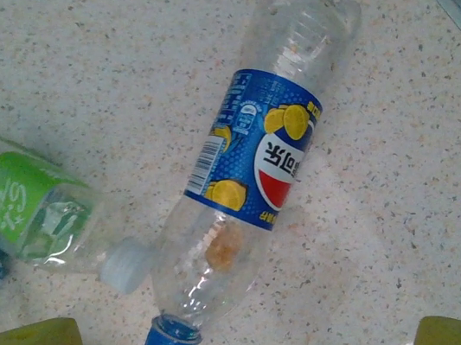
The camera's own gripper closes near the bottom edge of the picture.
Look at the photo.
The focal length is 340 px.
(1) What forward advance puts the fingertips level with the blue-capped bottle seen at (212, 243)? I need it in inches. Roughly is fine. Reply in plain English.
Solution: Counting only the direction the gripper points, the blue-capped bottle seen at (212, 243) is ahead of the jaw tips by 3in.
(2) Is the blue-capped bottle seen at (212, 243) further left than the gripper is?
Solution: yes
